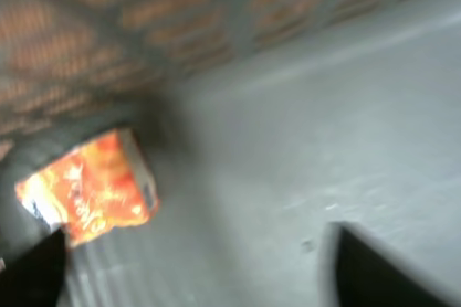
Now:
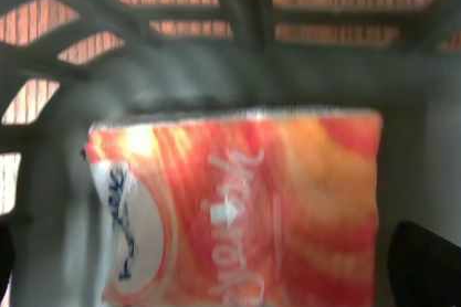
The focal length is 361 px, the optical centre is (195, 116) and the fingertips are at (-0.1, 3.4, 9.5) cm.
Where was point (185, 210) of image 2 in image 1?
[61, 201]
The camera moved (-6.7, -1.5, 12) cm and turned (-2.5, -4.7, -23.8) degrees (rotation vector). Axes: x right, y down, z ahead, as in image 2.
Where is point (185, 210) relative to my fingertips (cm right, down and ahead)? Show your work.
Same point in image 1: (61, 201)
Lens distortion: small
Corrected for the turn = (61, 201) rotated by (2.5, 4.7, 23.8) degrees = (75, 130)
Shift in x = 75 − 185 = -110 px
Pixels from centre = 75 − 195 = -120 px
Depth = (focal length × move right − pixels from centre × move ahead) / shift = (361 × (-6.7) − (-120) × 12) / (-110) = (-2418.7 − (-1440)) / (-110) = -978.7 / (-110) = 8.9 cm
Right of the camera = (x − centre x) × depth / focal length = (185 − 195) × 8.9 / 361 = -0.2 cm
Down from the camera = (y − centre y) × depth / focal length = (210 − 116) × 8.9 / 361 = 2.3 cm
From the fingertips = (right, down, depth) − fingertips = (-0.2, 2.3, 8.9) − (-0.1, 3.4, 9.5) = (-0.1, -1.1, -0.6) cm
Between the fingers? maybe
